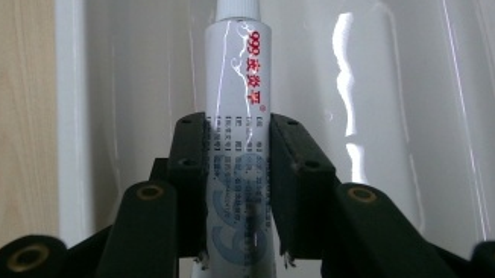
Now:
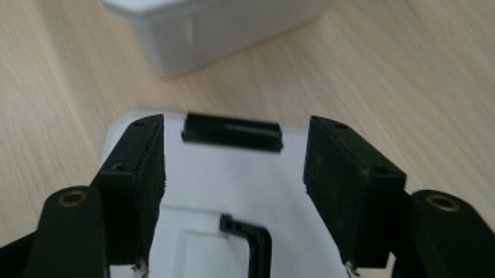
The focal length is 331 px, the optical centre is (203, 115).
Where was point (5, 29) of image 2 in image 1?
[33, 155]
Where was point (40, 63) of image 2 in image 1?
[61, 219]
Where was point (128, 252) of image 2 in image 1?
on the gripper
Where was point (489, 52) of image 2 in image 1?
out of view
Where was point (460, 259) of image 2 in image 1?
on the gripper
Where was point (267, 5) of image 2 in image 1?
out of view
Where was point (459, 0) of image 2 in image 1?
out of view
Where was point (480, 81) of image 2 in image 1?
out of view
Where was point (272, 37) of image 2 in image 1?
out of view
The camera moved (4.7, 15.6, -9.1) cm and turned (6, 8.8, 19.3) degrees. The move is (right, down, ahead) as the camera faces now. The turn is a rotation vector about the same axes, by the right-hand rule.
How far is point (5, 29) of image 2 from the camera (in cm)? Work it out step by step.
Match in image 1: (33, 155)
Lens distortion: small
Corrected for the turn = (33, 155) rotated by (-6, -8.8, -19.3) degrees = (-10, 266)
Shift in y = 266 - 29 = 237 px
Pixels from centre = 266 - 115 = 151 px
Depth = (focal length × move down - pixels from centre × move ahead) / shift = (331 × 15.6 - 151 × (-9.1)) / 237 = (5163.6 - (-1374.1)) / 237 = 6537.7 / 237 = 27.6 cm
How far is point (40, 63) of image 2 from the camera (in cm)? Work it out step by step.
Match in image 1: (61, 219)
Lens distortion: small
Corrected for the turn = (61, 219) rotated by (-6, -8.8, -19.3) degrees = (44, 324)
Shift in y = 324 - 63 = 261 px
Pixels from centre = 324 - 115 = 209 px
Depth = (focal length × move down - pixels from centre × move ahead) / shift = (331 × 15.6 - 209 × (-9.1)) / 261 = (5163.6 - (-1901.9)) / 261 = 7065.5 / 261 = 27.1 cm
